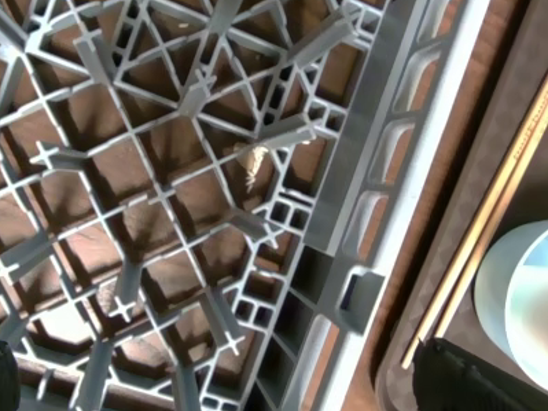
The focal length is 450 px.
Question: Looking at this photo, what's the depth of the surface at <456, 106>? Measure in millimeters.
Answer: About 334 mm

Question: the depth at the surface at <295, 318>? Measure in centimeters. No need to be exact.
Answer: About 29 cm

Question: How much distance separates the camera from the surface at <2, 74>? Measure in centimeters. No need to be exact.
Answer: About 25 cm

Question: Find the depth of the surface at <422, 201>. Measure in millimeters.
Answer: About 333 mm

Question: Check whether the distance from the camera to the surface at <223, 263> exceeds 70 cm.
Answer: Nope

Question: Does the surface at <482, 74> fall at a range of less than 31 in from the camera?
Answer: Yep

